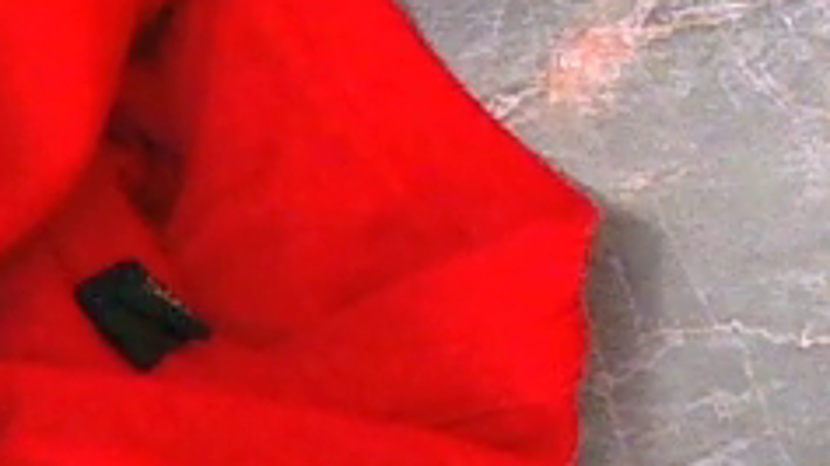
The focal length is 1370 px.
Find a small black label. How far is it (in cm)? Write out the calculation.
Position in the image: (134, 317)
Edge pixels: (96, 274), (172, 351)
Span in the image = sqrt((172 - 96)^2 + (351 - 274)^2) = 108 px
True span ≈ 1.7 cm
Distance from the camera = focal length * true span / span in the image = 1370 * 1.7 / 108 = 21.6 cm
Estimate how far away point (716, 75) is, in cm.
20.7
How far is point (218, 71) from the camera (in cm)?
23.1
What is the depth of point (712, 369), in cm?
20.5
